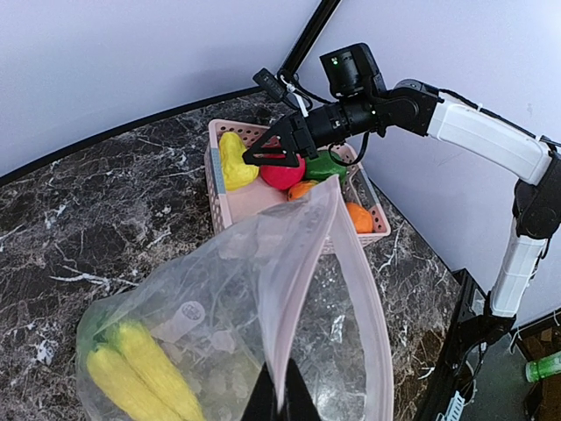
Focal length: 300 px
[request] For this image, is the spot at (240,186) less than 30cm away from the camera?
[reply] no
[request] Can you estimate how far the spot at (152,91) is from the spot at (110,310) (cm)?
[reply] around 38.3cm
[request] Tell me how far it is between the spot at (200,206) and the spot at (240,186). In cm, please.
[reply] around 7.0cm
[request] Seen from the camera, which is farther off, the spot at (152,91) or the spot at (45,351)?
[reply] the spot at (152,91)
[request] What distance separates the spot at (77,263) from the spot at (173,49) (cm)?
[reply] around 37.1cm
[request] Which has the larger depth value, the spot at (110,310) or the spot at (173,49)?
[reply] the spot at (173,49)
